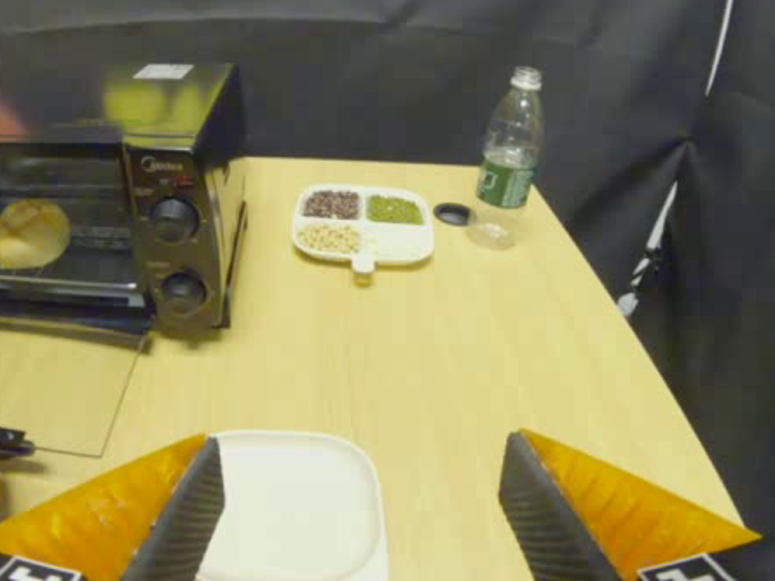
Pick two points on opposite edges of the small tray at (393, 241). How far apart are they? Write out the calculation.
True size ≈ 15.5 cm
Edge pixels: (292, 224), (433, 236)
Size in the image = √((433 - 292)² + (236 - 224)²) = 142 px
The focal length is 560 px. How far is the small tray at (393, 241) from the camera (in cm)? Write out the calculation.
Depth = focal length × true size / size in the image = 560 × 15.5 / 142 = 61.1 cm
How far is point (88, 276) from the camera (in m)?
0.464
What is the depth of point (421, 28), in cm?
85.1
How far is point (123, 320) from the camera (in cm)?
44.7
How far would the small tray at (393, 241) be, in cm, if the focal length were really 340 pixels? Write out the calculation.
Depth = focal length × true size / size in the image = 340 × 15.5 / 142 = 37.1 cm
